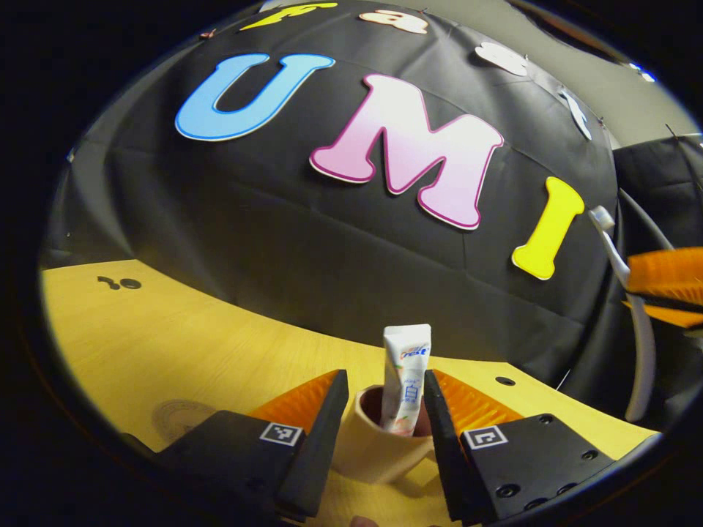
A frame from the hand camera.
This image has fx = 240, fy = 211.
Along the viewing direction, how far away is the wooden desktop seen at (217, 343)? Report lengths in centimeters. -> 30.4 cm
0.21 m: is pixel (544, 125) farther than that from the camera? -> Yes
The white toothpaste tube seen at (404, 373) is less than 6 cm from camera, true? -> No
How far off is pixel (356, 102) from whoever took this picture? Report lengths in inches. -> 14.4 in
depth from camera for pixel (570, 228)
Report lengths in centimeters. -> 44.4 cm
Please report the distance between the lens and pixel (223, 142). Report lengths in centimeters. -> 35.4 cm
